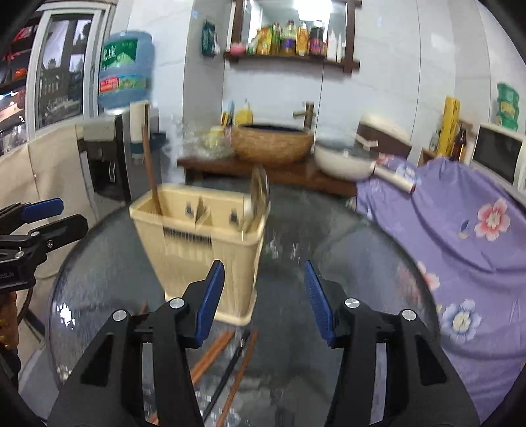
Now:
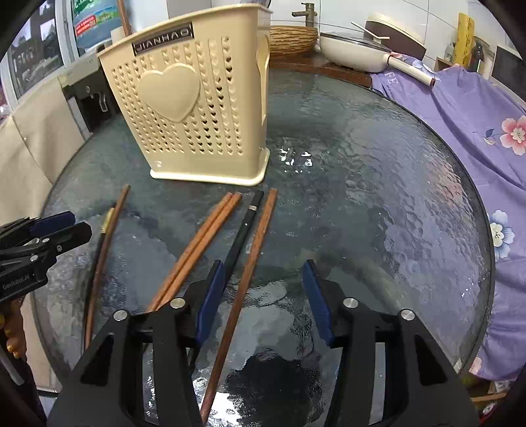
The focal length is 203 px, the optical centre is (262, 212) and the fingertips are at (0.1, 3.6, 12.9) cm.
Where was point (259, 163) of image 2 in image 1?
[250, 302]
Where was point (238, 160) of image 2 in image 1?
[232, 297]
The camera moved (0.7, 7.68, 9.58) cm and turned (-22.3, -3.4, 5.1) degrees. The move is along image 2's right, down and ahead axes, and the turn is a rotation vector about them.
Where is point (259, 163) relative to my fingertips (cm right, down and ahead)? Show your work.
Same point in image 1: (250, 302)
Lens distortion: too large to triangulate
Depth ≈ 18.7 cm
Right of the camera = (x - centre x) × depth / focal length = (259 - 262) × 18.7 / 203 = -0.3 cm
Down from the camera = (y - centre y) × depth / focal length = (163 - 212) × 18.7 / 203 = -4.5 cm
Offset = (right, down, depth) - fingertips = (-0.3, -4.5, 18.7) - (0.1, 3.6, 12.9) = (-0.4, -8.1, 5.8) cm
If I closed now, would that point be between the fingertips? no
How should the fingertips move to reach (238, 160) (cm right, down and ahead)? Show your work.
Same point in image 1: (232, 297)
Lens distortion: too large to triangulate
Depth ≈ 17.4 cm
Right of the camera ≈ -2.2 cm
Down from the camera ≈ -4.6 cm
Offset = (right, down, depth) - fingertips = (-2.2, -4.6, 17.4) - (0.1, 3.6, 12.9) = (-2.3, -8.2, 4.5) cm
If I closed now, would that point be between the fingertips? no
